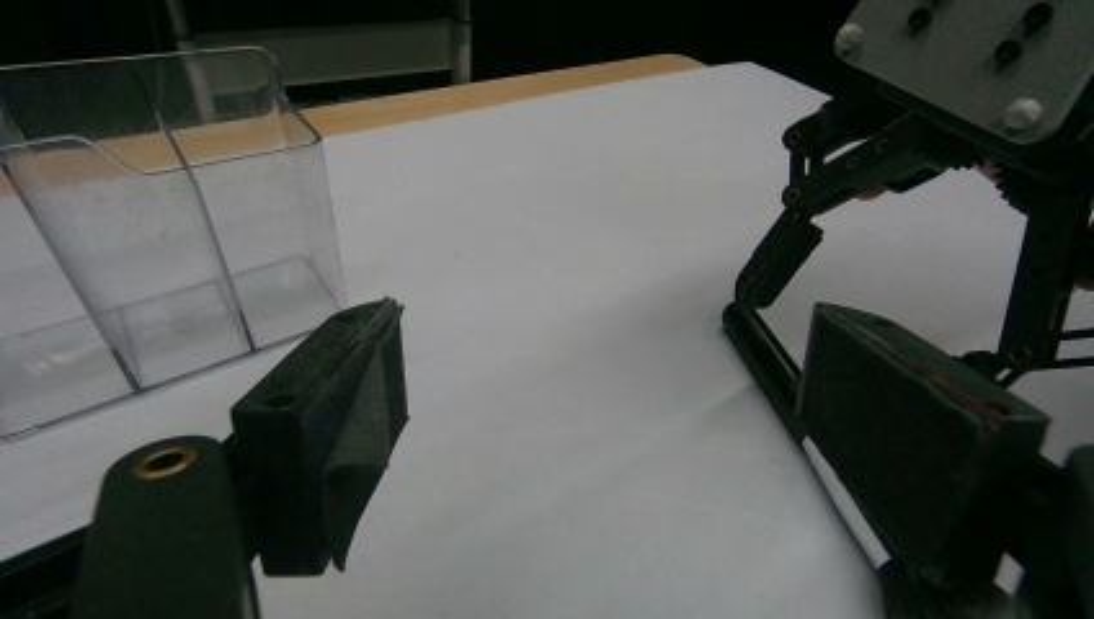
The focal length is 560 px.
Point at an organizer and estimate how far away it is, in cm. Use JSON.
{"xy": [171, 266], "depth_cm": 18.7}
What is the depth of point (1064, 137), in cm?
14.2
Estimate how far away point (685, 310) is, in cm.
28.1
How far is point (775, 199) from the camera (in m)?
0.384
